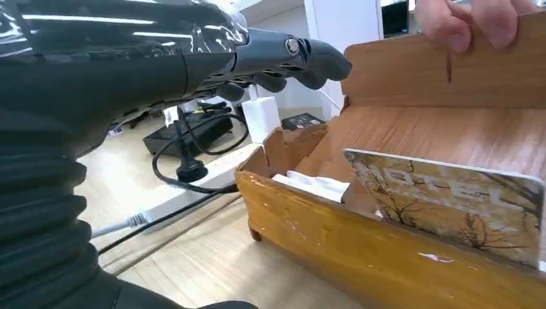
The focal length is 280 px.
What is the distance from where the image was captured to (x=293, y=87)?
0.689 metres

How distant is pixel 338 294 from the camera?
6.82 inches

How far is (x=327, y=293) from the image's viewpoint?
17.5 centimetres

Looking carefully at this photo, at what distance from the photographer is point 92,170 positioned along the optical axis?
602 mm

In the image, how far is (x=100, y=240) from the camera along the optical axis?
298 mm
